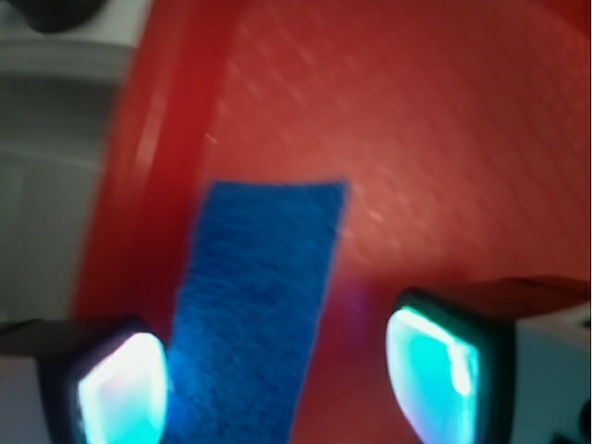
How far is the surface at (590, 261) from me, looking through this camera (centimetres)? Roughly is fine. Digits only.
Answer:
8
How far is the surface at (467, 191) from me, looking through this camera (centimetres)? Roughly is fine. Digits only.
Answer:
8
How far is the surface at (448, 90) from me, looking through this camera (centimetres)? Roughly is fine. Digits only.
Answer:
8
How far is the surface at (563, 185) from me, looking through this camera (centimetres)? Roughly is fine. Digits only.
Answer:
8
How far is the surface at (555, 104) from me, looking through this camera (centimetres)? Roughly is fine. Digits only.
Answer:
8
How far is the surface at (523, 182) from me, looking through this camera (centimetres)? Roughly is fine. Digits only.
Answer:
8
